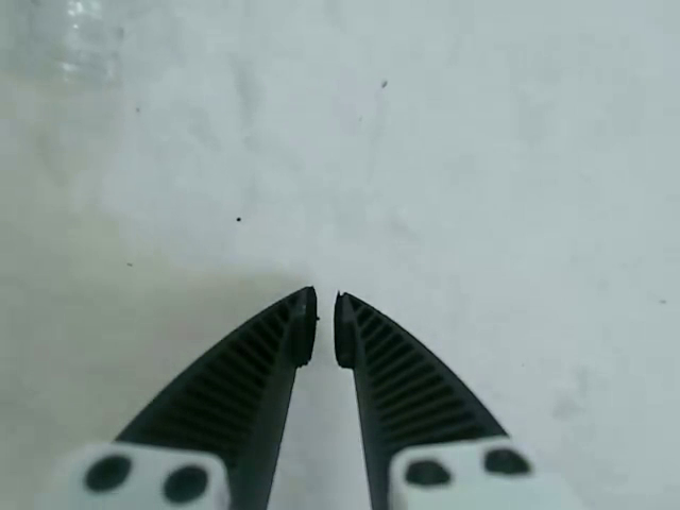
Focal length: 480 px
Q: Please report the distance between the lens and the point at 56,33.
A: 13.2 cm
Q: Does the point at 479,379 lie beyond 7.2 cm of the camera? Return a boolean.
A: true
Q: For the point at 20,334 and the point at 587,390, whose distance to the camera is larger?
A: the point at 587,390
